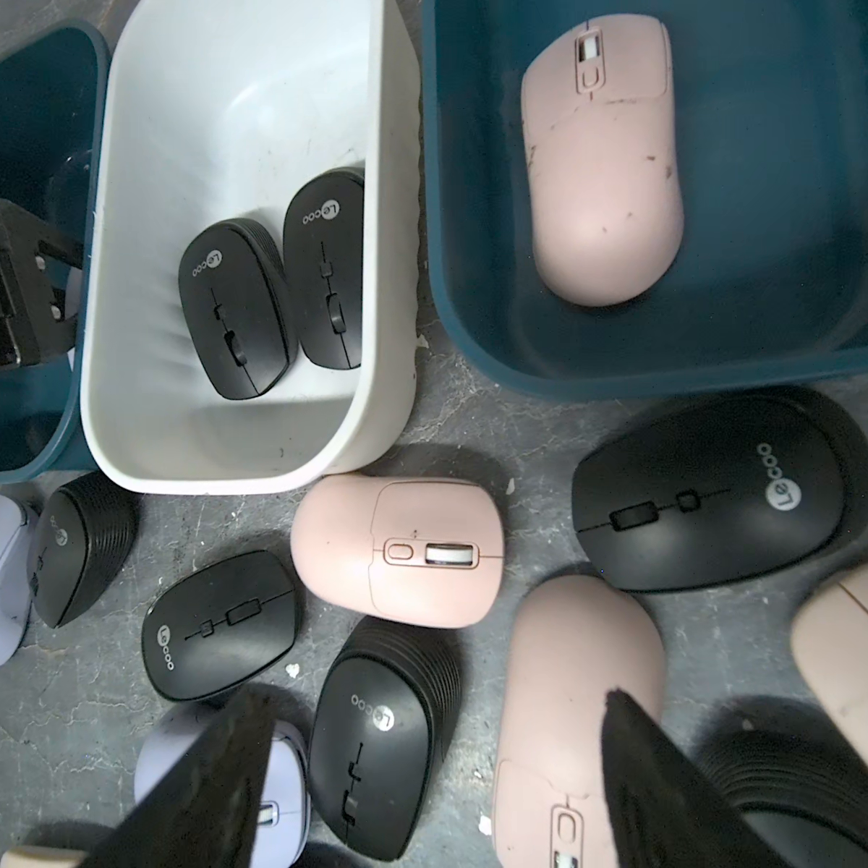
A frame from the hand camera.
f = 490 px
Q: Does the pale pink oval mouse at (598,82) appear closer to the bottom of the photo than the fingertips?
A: Nope.
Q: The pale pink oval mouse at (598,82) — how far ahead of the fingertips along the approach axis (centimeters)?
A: 16 centimeters or so.
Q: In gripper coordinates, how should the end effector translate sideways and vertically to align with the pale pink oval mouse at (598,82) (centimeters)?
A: To center the pale pink oval mouse at (598,82) on the tool axis, the gripper moves 6 centimeters to the right and 12 centimeters up.
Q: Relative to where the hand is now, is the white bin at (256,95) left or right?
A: Left, I think.
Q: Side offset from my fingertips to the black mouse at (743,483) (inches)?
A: 4 inches to the right to line up with the black mouse at (743,483).
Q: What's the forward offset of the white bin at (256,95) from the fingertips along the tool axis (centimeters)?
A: Approximately 28 centimeters.
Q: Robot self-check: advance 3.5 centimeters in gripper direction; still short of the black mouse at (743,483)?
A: Yep
